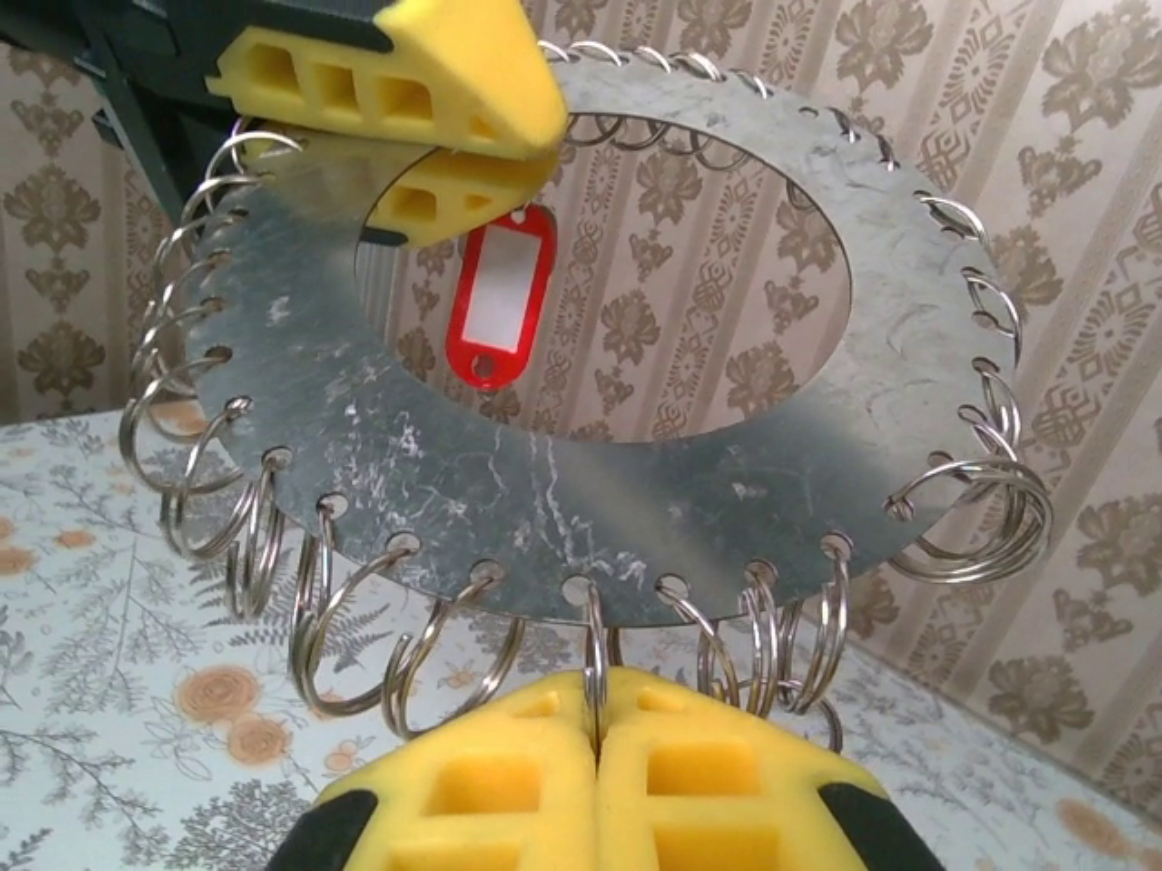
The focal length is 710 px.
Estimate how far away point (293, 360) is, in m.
0.105
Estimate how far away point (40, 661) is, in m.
0.372
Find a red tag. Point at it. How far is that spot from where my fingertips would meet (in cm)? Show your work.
Where the fingertips would meet: pixel (595, 705), depth ≈ 9.3 cm
Red tag: pixel (511, 254), depth ≈ 17.5 cm
Forward = object depth − fingertip depth = 17.5 − 9.3 = 8.2 cm
Right of the fingertips ≈ -2.0 cm
Down from the fingertips ≈ -8.0 cm
Total distance = √(forward² + right² + down²) = √(8.2² + (-2.0)² + (-8.0)²) = 11.6 cm
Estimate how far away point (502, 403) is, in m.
0.799
